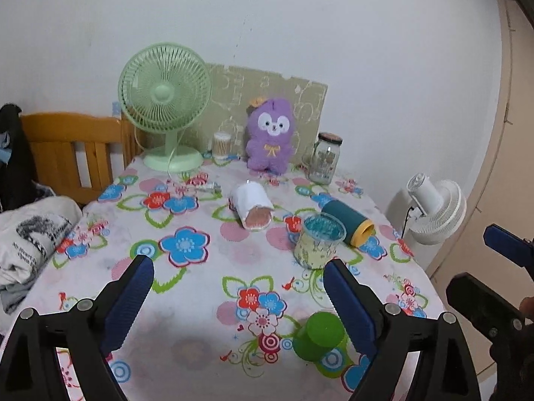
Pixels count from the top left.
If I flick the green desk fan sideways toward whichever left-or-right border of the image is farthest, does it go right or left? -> right
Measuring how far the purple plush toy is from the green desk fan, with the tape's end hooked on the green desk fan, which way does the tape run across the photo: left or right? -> right
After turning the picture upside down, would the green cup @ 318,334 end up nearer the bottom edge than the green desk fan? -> no
